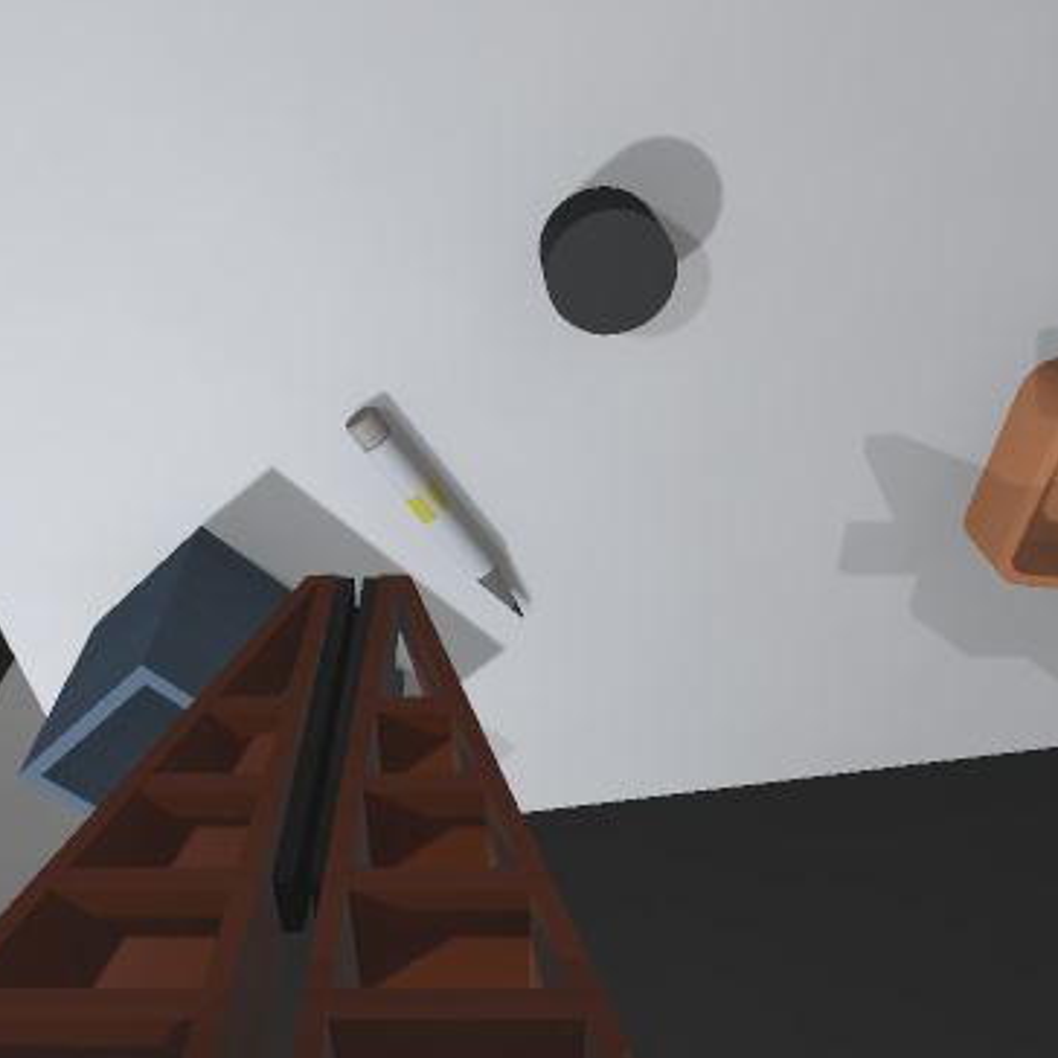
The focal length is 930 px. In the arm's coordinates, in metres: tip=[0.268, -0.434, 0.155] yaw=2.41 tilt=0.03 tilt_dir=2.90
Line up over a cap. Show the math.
Cap: at (606, 260)
Where the gripper would land: (429, 128)
Offset right in the image ≈ 0.057 m
Offset up in the image ≈ -0.036 m
Image right, in the arm's axes = (cos(yaw), sin(yaw)) = (cos(2.41), sin(2.41)) = (-0.744, 0.668)
Image up, in the arm's axes = (-sin(yaw), cos(yaw)) = (-0.668, -0.744)
Move = offset right · image right + offset up · image up = 0.057 · (-0.744, 0.668) + (-0.036) · (-0.668, -0.744) = (-0.018, 0.065) m
Goal = tip + move = (0.268, -0.434) + (-0.018, 0.065) = (0.250, -0.369) m
Distance to move = √((-0.018)² + 0.065²) = 0.067 m
Already lined up (within 0.02 m)? 0.067 ≥ 0.02, so no
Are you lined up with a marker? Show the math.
Marker: at (428, 501)
Where the gripper would land: (429, 128)
Offset right in the image ≈ -0.005 m
Offset up in the image ≈ -0.139 m
Image right, in the arm's axes = (cos(yaw), sin(yaw)) = (cos(2.41), sin(2.41)) = (-0.744, 0.668)
Image up, in the arm's axes = (-sin(yaw), cos(yaw)) = (-0.668, -0.744)
Move = offset right · image right + offset up · image up = -0.005 · (-0.744, 0.668) + (-0.139) · (-0.668, -0.744) = (0.097, 0.100) m
Goal = tip + move = (0.268, -0.434) + (0.097, 0.100) = (0.365, -0.334) m
Distance to move = √(0.097² + 0.100²) = 0.139 m
Lined up (within 0.02 m)? 0.139 ≥ 0.02, so no
